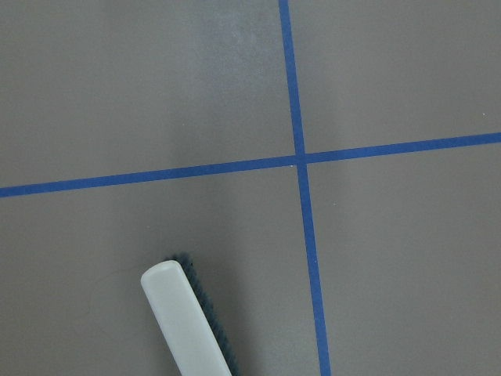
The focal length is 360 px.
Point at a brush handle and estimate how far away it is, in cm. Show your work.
Pixel: (193, 346)
Endpoints: (163, 334), (204, 315)
Span in the image = √((204 − 163)² + (334 − 315)²) = 45 px
Physical span ≈ 3.8 cm
Distance = focal length × physical span ÷ span in the image = 360 × 3.8 ÷ 45 = 30.4 cm
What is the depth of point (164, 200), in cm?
36.7
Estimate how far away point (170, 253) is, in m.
0.36
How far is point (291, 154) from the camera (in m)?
0.36
